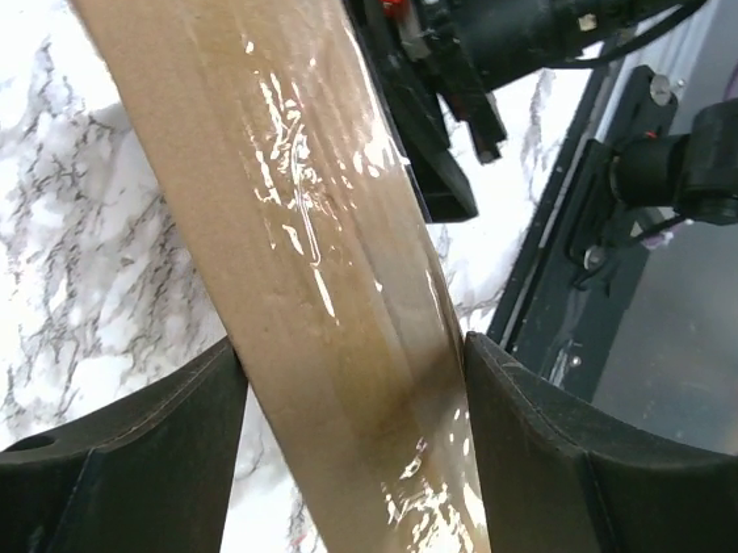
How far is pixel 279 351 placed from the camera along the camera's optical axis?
0.13 meters

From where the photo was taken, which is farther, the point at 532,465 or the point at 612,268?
the point at 612,268

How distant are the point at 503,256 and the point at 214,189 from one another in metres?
0.35

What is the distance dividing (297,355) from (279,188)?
42 millimetres

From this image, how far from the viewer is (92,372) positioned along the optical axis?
298 millimetres

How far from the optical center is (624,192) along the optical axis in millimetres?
465

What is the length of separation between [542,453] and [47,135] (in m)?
0.30

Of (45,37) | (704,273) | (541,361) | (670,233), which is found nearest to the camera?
(45,37)

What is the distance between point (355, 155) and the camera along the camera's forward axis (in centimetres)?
13.1

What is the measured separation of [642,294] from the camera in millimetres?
525

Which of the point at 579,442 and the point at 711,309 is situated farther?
the point at 711,309

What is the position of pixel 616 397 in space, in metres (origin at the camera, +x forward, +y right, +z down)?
(0.526, 0.258, 0.126)

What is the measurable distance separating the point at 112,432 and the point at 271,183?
6.5cm

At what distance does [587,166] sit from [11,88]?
1.411 ft

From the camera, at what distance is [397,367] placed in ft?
0.45

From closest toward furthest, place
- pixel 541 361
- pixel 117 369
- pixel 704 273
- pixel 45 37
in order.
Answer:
pixel 45 37, pixel 117 369, pixel 541 361, pixel 704 273

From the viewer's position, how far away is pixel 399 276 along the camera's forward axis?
13.6 centimetres

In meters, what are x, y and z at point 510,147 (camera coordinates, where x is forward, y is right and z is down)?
(0.422, 0.117, -0.106)

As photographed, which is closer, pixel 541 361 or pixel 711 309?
pixel 541 361

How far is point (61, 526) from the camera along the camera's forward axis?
6.0 cm

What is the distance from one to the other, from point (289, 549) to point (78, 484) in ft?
1.16

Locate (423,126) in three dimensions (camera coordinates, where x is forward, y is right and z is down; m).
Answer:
(0.176, 0.019, -0.051)

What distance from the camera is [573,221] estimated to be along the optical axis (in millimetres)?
464
